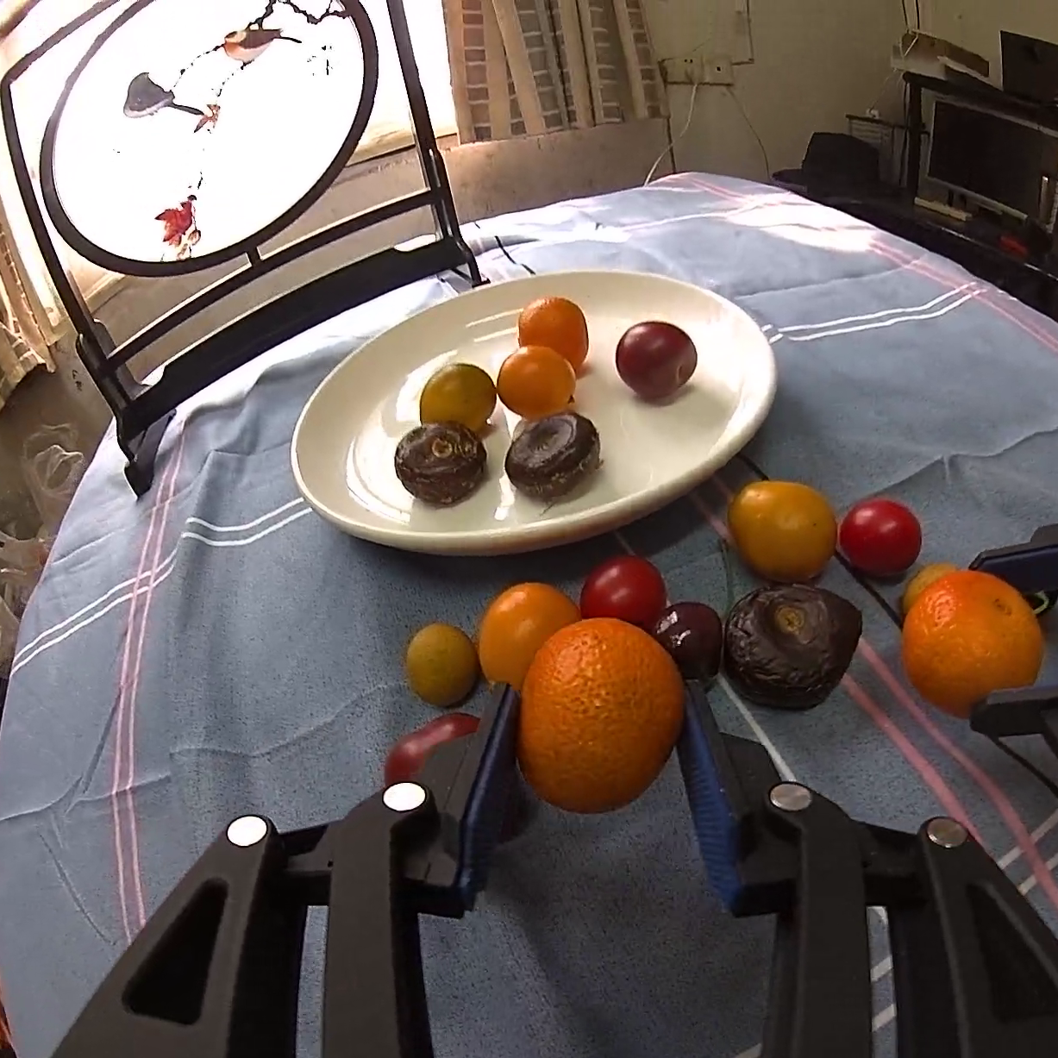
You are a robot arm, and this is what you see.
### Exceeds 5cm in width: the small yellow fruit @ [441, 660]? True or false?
false

